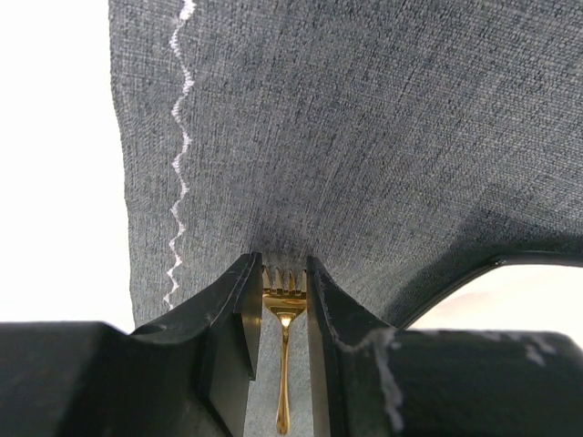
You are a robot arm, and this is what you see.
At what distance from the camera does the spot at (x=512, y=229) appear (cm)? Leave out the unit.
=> 13.8
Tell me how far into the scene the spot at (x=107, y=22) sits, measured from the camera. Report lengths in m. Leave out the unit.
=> 0.096
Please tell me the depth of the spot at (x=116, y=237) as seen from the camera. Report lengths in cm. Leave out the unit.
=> 15.6
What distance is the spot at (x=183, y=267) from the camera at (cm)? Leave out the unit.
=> 16.7
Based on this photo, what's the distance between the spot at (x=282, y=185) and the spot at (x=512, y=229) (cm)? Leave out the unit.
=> 9.1
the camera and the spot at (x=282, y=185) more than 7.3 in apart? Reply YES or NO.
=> NO
